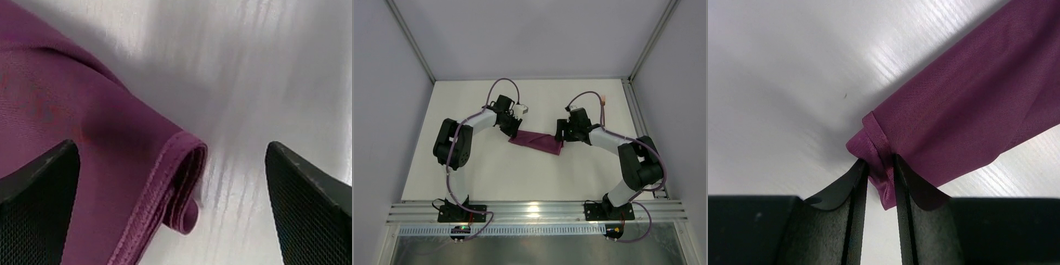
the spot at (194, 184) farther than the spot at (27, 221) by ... 69 mm
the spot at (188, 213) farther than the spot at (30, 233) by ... 76 mm
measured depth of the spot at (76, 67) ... 167 mm
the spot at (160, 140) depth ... 158 mm
